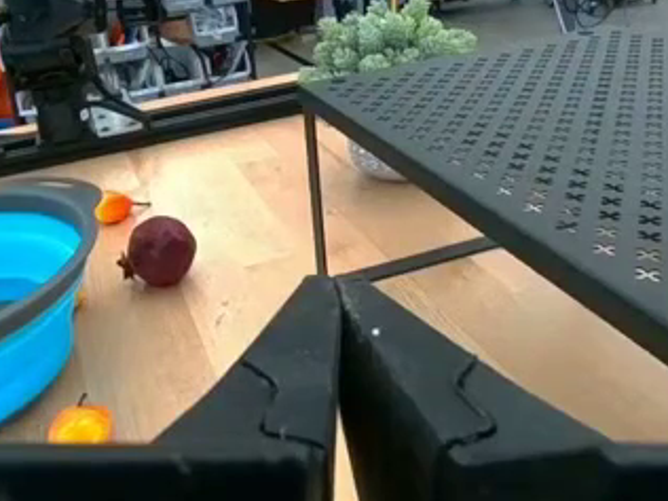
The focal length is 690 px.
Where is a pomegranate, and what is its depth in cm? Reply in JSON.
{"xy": [159, 256], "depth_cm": 39.8}
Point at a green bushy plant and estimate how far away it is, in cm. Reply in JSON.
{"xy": [383, 36], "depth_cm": 53.1}
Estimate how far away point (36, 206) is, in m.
0.393
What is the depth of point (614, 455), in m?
0.035
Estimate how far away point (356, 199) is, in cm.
47.9
